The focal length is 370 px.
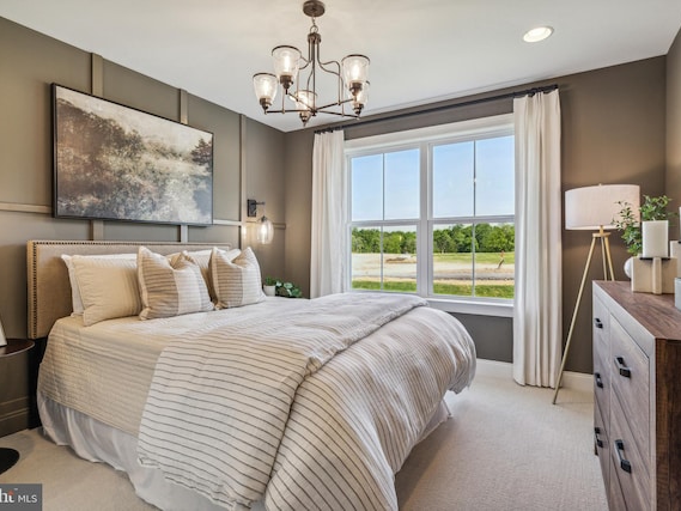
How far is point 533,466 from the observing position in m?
2.06

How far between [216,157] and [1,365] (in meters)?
2.40

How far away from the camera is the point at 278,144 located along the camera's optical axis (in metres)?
4.64

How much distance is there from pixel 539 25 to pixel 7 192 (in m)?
3.61

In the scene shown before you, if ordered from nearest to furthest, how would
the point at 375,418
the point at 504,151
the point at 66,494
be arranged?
the point at 375,418 < the point at 66,494 < the point at 504,151

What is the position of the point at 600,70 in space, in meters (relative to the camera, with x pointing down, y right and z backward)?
(-1.53, 2.15, -3.06)

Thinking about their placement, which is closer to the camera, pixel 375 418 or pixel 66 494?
pixel 375 418

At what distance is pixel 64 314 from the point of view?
256 centimetres

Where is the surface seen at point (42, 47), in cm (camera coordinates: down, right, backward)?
(-141, -202, -254)

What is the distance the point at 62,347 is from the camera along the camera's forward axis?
226cm

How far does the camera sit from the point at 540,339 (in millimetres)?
3216

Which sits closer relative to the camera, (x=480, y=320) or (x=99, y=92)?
(x=99, y=92)

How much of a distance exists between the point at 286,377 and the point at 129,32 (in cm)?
259

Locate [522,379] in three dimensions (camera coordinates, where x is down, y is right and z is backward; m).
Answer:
(1.10, 1.60, -3.27)

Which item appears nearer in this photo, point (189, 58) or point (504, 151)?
point (189, 58)

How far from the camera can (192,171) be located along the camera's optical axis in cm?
349

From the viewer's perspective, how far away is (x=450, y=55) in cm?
284

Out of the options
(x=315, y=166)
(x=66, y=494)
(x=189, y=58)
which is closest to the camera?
(x=66, y=494)

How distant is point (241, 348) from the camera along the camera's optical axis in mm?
1556

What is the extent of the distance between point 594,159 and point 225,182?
135 inches

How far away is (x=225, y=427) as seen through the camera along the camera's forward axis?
136 cm

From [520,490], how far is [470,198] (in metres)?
2.62

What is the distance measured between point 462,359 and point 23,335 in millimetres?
2911
